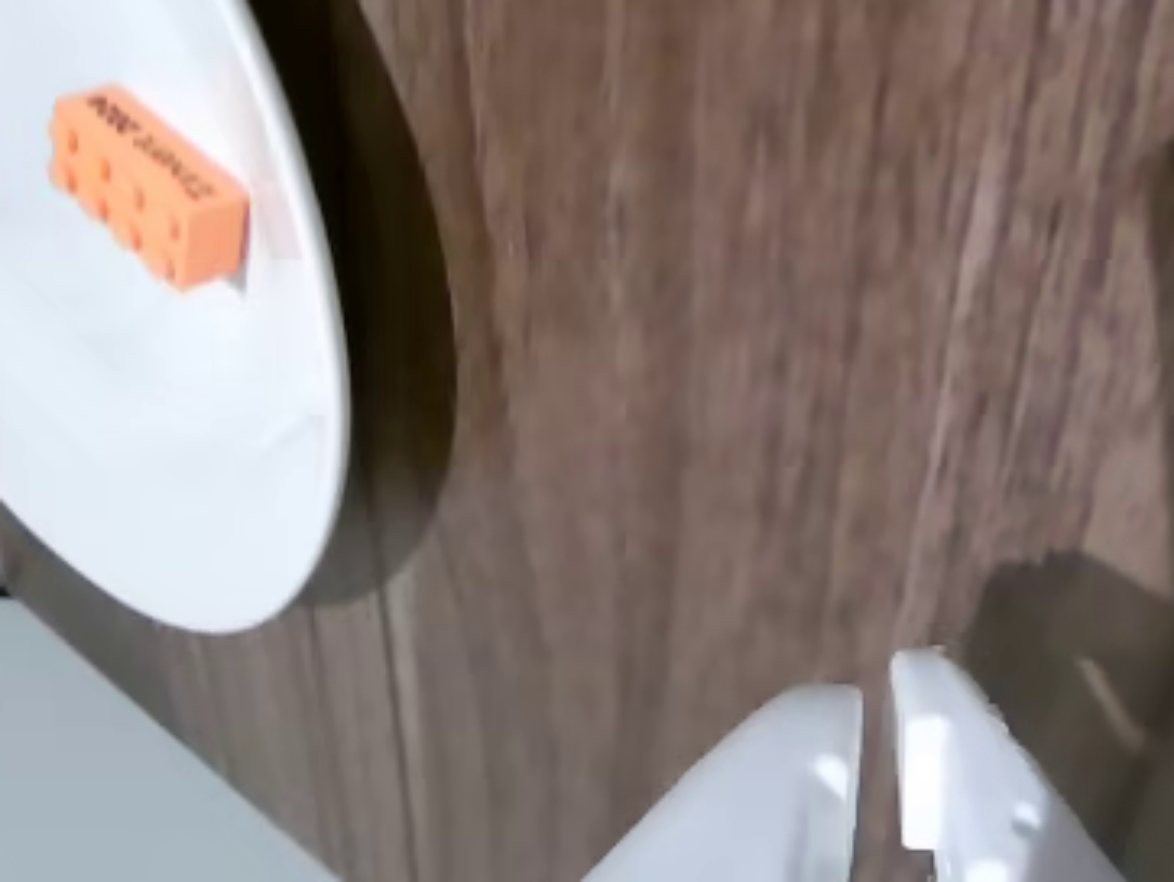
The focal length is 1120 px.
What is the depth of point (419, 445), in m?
0.196
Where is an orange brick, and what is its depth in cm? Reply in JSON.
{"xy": [137, 176], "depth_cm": 18.7}
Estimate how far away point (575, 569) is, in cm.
18.1
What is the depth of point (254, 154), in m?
0.175
